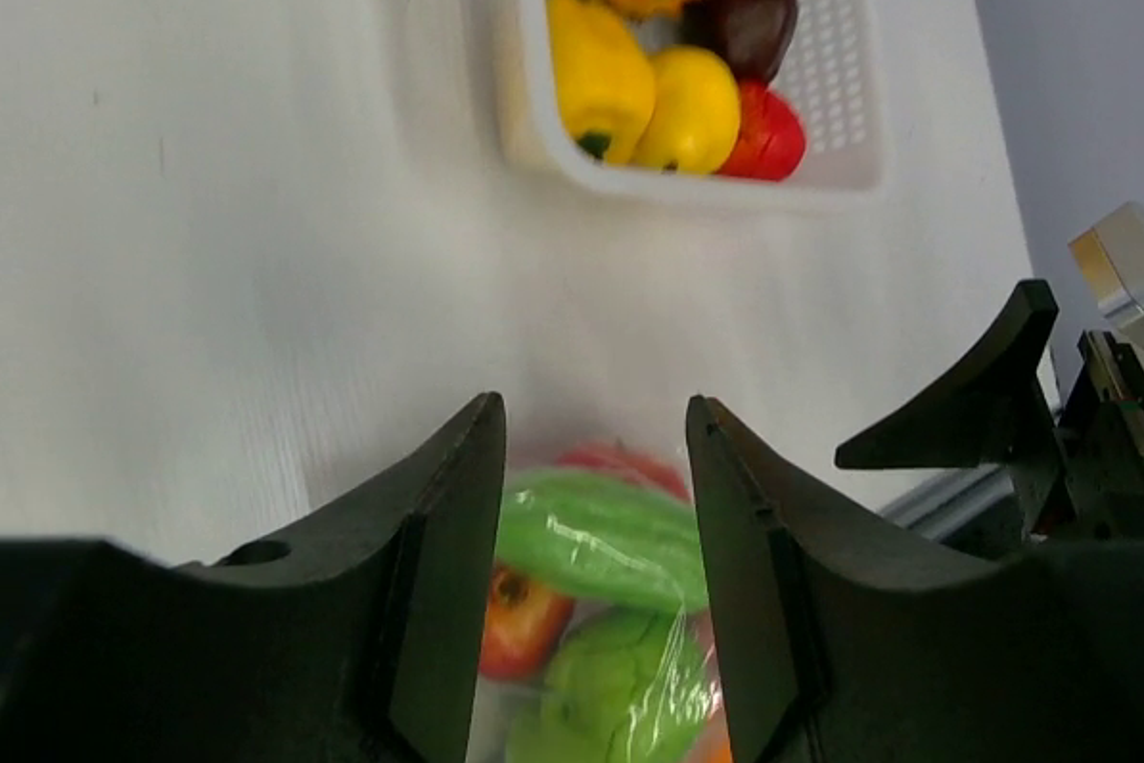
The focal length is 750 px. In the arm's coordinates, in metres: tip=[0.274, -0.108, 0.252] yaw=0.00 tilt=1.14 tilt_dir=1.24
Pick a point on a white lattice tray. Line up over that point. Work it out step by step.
White lattice tray: pixel (830, 83)
Spot straight below the gripper: (300, 421)
Offset right in the picture ≈ 0.295 m
Offset up in the picture ≈ 0.224 m
Picture right, in the arm's axes = (cos(yaw), sin(yaw)) = (cos(0.00), sin(0.00)) = (1.000, 0.000)
Picture up, in the arm's axes = (-sin(yaw), cos(yaw)) = (0.000, 1.000)
Move = offset right · picture right + offset up · picture up = 0.295 · (1.000, 0.000) + 0.224 · (0.000, 1.000) = (0.295, 0.224) m
Target = tip + move = (0.274, -0.108) + (0.295, 0.224) = (0.569, 0.116) m
Length of the move = √(0.295² + 0.224²) = 0.370 m
Lined up before moving (within 0.02 m)? 0.370 ≥ 0.02, so no
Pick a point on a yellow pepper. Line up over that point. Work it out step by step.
Yellow pepper: pixel (690, 137)
Spot straight below the gripper: (300, 421)
Offset right in the picture ≈ 0.166 m
Offset up in the picture ≈ 0.152 m
Picture right, in the arm's axes = (cos(yaw), sin(yaw)) = (cos(0.00), sin(0.00)) = (1.000, 0.000)
Picture up, in the arm's axes = (-sin(yaw), cos(yaw)) = (0.000, 1.000)
Move = offset right · picture right + offset up · picture up = 0.166 · (1.000, 0.000) + 0.152 · (0.000, 1.000) = (0.166, 0.152) m
Target = tip + move = (0.274, -0.108) + (0.166, 0.152) = (0.440, 0.044) m
Length of the move = √(0.166² + 0.152²) = 0.225 m
Lined up before moving (within 0.02 m)? 0.225 ≥ 0.02, so no
